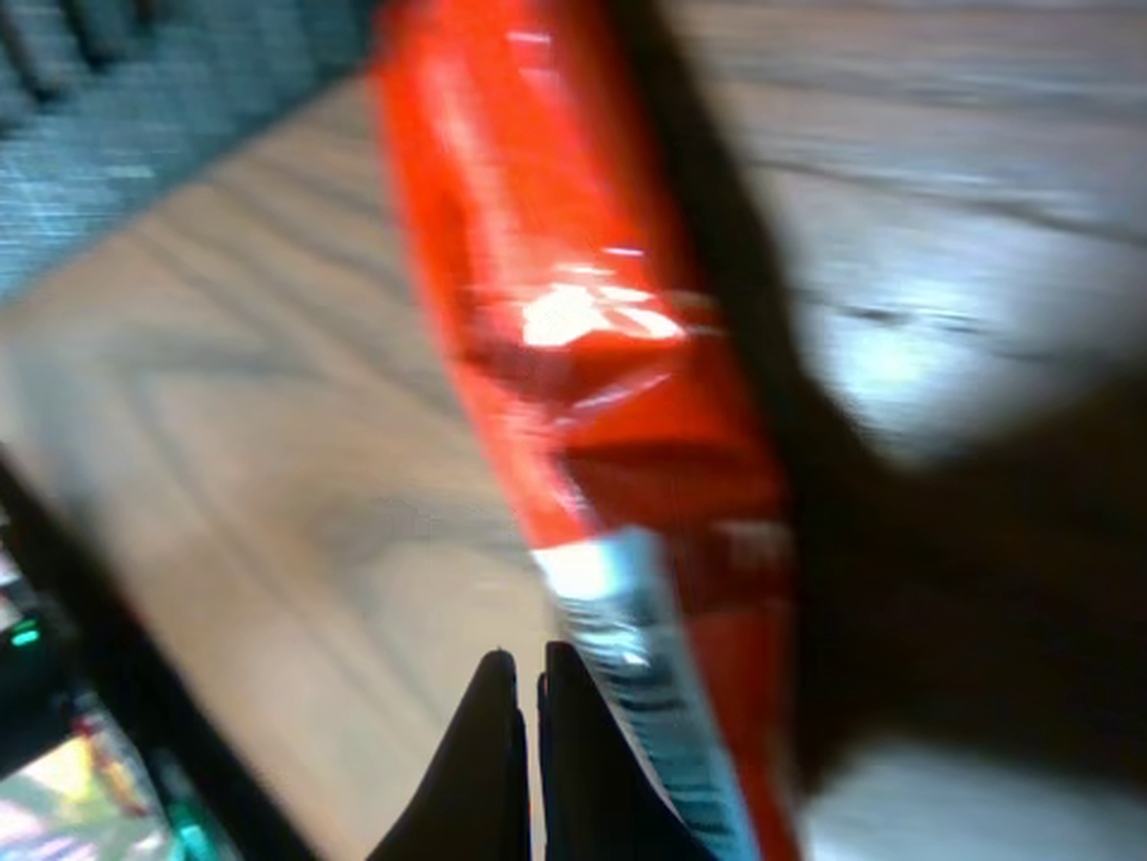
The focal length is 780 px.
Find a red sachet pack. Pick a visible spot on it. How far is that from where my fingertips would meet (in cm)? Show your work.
Where the fingertips would meet: pixel (509, 712), depth ≈ 9.5 cm
Red sachet pack: pixel (574, 314), depth ≈ 6.2 cm
Forward = object depth − fingertip depth = 6.2 − 9.5 = -3.3 cm
Right of the fingertips ≈ 0.5 cm
Down from the fingertips ≈ -4.4 cm
Distance = √(forward² + right² + down²) = √((-3.3)² + 0.5² + (-4.4)²) = 5.5 cm
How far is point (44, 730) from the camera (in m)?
0.355
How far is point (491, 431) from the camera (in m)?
0.071
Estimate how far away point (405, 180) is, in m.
0.070
